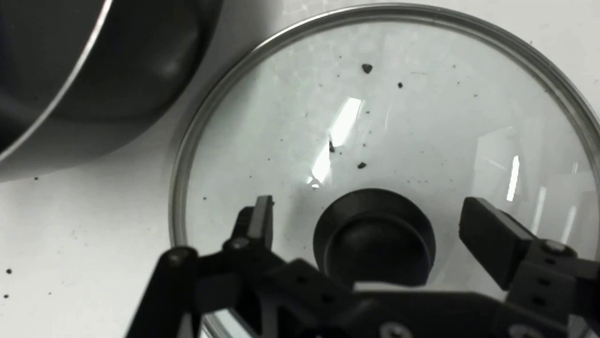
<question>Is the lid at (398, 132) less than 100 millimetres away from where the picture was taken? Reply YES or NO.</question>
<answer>NO</answer>
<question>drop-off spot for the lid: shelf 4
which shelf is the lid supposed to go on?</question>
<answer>the lid should go on shelf 4.</answer>
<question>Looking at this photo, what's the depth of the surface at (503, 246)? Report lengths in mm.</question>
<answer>129 millimetres</answer>
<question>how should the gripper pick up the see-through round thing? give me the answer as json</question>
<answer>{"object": "glass lid", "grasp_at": "black knob", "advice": "close the fingers on both sides of the knob, lift slowly and keep it level", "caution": "glass can break, so don't drop or knock it"}</answer>
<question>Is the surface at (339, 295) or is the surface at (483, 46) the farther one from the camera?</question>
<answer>the surface at (483, 46)</answer>
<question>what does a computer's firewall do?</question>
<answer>it filters network traffic and blocks connections that aren't allowed.</answer>
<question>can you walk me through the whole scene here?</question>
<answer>a clear round lid with a metal rim and a black knob lies on a pale surface, with part of a dark, rounded pot or pan at the upper left. black gripper fingers reach in from the bottom on either side of the knob. small dark specks are scattered around, and bright reflections show on the glass.</answer>
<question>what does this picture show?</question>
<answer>it shows a black gripper positioned over a glass lid with a black knob, next to a dark pot or pan on a light surface.</answer>
